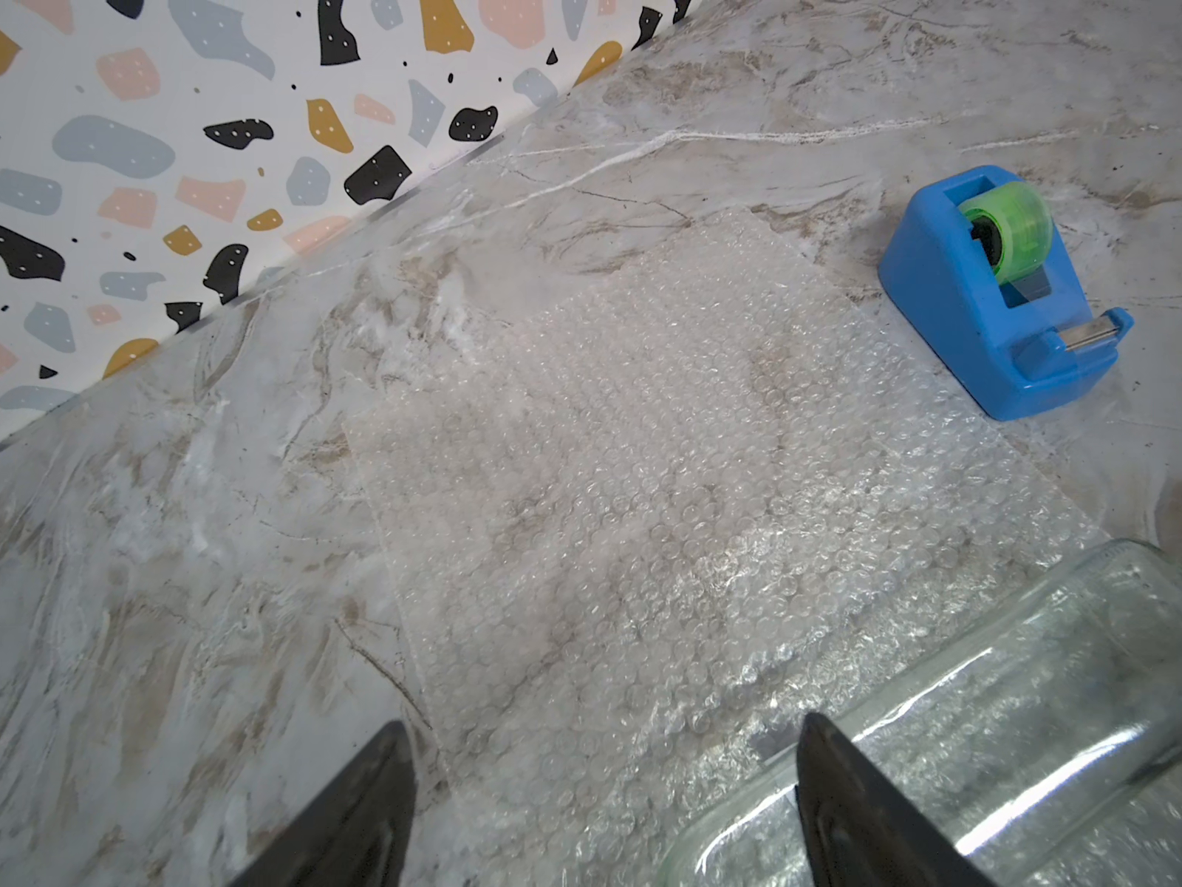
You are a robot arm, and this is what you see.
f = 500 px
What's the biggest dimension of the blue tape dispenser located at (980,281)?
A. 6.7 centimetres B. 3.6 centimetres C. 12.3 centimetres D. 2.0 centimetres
C. 12.3 centimetres
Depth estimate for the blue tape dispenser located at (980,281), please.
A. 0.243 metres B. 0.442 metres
A. 0.243 metres
